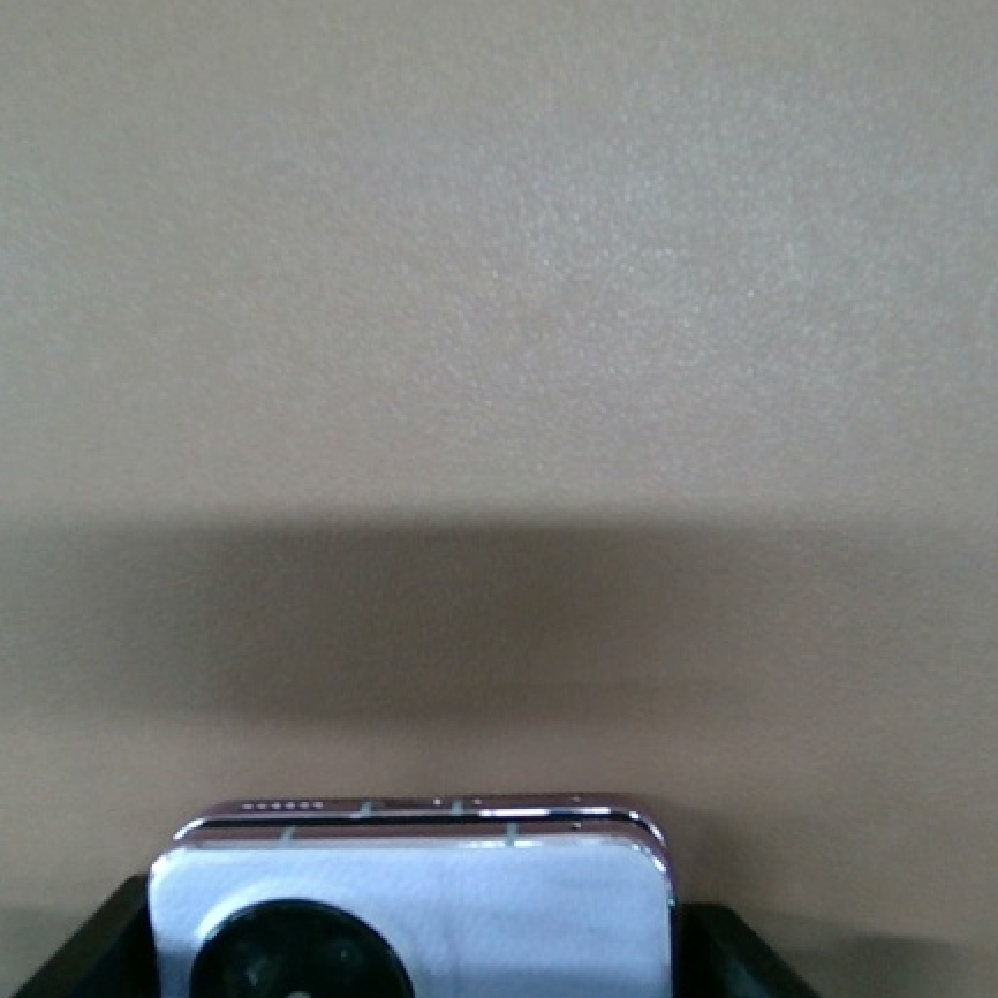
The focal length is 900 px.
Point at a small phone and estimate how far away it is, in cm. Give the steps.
Position in the image: (439, 948)
Edge pixels: (157, 949), (671, 949)
Size in the image = 671 − 157 = 514 px
True size ≈ 7.3 cm
Depth = focal length × true size ÷ size in the image = 900 × 7.3 ÷ 514 = 12.8 cm
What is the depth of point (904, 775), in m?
0.128
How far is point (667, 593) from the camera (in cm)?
12.7
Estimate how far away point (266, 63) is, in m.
0.121
